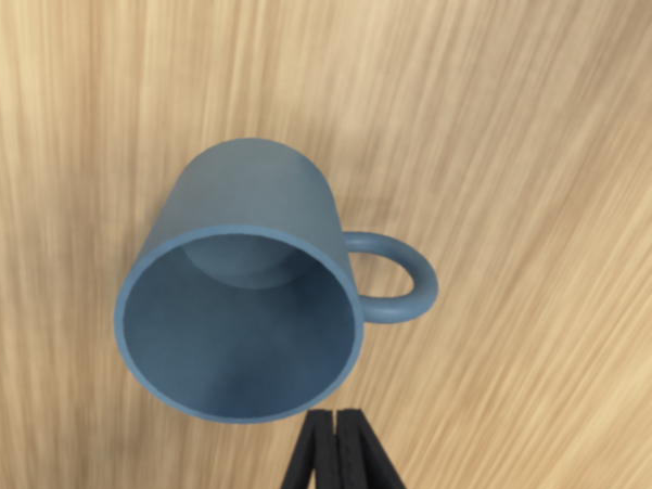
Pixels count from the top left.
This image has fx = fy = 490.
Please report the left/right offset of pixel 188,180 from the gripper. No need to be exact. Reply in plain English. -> Best guess: 52 mm to the left.
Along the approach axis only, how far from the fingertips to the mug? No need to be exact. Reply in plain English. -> Estimated 129 mm.
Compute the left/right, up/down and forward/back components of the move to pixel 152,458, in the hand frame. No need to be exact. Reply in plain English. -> Looks like 106 mm to the left, 177 mm down and 133 mm forward.
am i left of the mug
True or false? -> false
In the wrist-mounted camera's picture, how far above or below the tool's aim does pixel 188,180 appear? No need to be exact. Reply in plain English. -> About 32 mm up.
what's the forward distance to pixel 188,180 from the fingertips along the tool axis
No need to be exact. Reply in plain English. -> Pixel 188,180 is 100 mm ahead.
